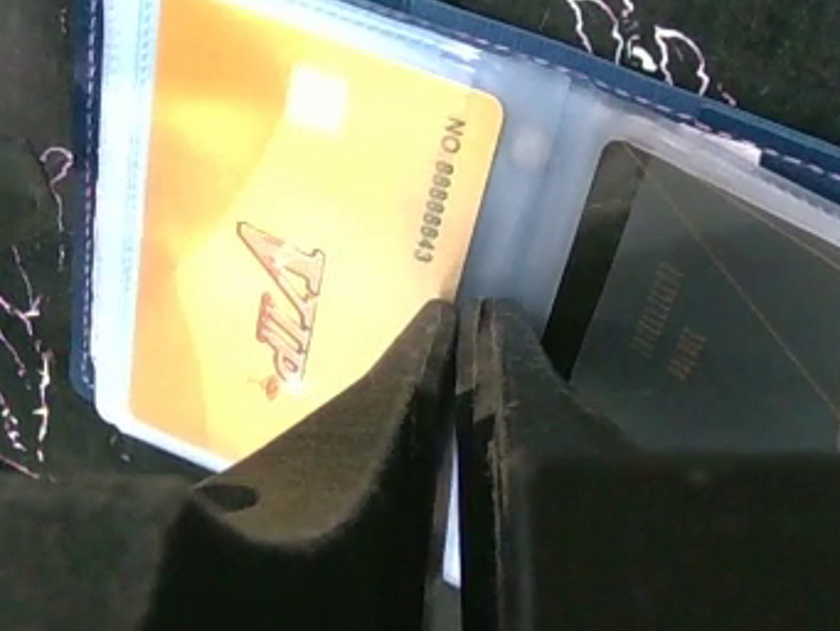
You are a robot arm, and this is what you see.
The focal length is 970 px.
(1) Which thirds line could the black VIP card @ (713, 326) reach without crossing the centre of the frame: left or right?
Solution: right
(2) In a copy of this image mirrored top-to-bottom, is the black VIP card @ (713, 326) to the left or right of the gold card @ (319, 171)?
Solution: right
